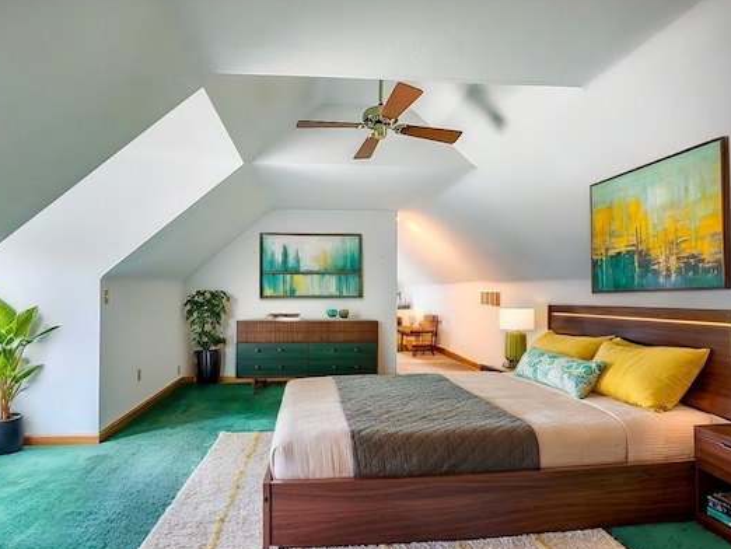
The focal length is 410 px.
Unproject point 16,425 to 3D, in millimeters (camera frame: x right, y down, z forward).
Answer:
(-2795, 1204, 3072)

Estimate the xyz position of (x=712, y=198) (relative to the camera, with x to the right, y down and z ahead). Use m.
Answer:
(1.90, -0.41, 2.41)

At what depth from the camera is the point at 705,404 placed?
2.63 m

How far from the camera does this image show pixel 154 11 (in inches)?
66.7

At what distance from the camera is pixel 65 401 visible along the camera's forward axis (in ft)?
11.0

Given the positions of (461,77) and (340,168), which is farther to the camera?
(340,168)

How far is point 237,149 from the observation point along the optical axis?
3450mm

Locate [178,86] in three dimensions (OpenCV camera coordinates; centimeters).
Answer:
(-103, -103, 227)

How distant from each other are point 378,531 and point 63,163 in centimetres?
242

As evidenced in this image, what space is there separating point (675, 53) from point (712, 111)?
35 centimetres

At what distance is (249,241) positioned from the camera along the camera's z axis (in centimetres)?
577

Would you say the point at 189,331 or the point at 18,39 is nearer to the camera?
the point at 18,39

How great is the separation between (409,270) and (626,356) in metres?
6.48

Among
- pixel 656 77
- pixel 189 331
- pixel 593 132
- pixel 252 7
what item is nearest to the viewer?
pixel 252 7

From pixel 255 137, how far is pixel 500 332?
13.6 ft

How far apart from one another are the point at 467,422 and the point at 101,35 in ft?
7.91

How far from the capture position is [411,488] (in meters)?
1.96

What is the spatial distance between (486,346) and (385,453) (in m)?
4.64

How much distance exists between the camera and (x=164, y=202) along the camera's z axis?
11.6 feet

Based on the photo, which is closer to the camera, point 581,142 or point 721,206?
point 721,206

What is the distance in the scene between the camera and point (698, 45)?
1992 mm

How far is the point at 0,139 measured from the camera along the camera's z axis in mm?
1609

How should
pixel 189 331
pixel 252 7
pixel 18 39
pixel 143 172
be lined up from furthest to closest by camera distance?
pixel 189 331 > pixel 143 172 > pixel 252 7 > pixel 18 39
